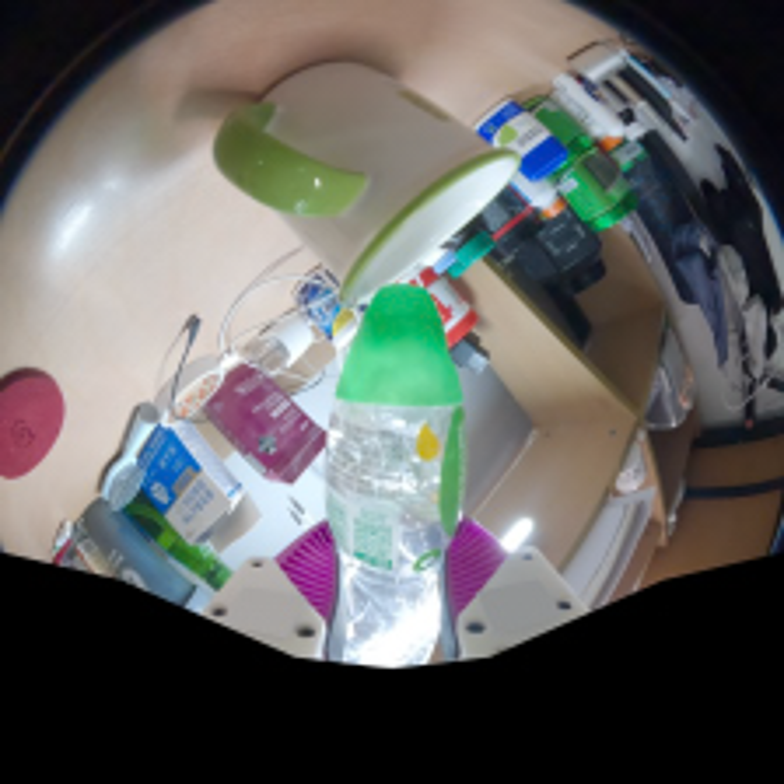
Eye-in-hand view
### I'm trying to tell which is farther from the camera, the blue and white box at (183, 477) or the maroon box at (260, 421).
The maroon box

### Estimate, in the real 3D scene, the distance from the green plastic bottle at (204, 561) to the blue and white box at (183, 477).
About 15 centimetres

